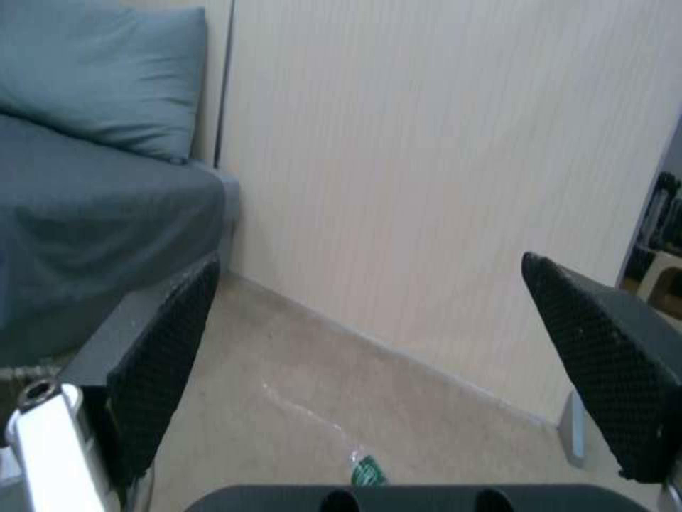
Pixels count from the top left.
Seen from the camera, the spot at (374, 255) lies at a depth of 115.7 cm.
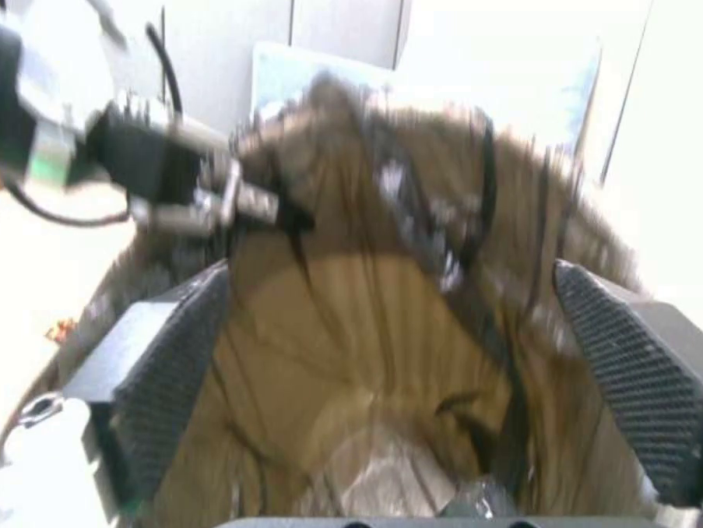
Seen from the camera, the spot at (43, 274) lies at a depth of 97.4 cm.
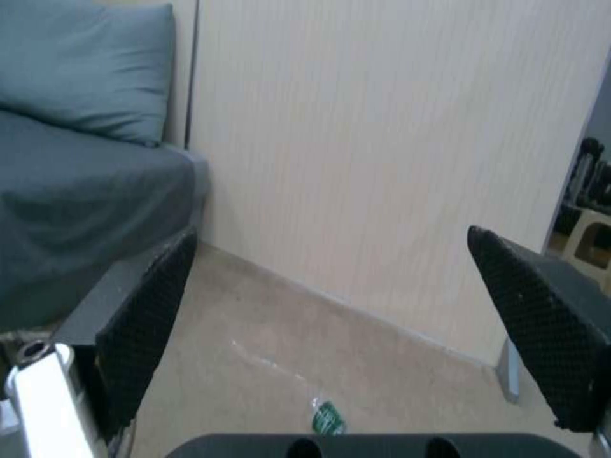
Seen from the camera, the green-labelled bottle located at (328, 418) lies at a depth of 63.8 cm.
